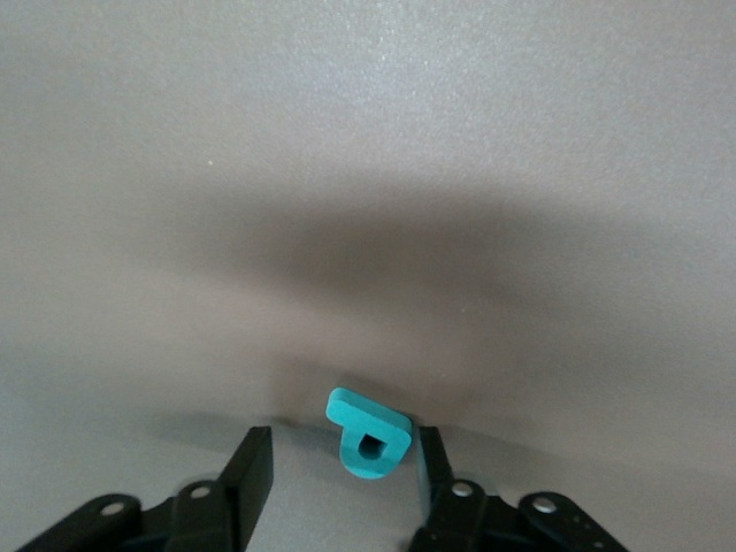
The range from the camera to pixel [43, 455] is 17.1 centimetres.
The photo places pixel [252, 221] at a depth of 13.9 centimetres.
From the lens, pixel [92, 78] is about 13.0 centimetres away.
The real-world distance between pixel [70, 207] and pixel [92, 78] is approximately 4.1 centimetres.
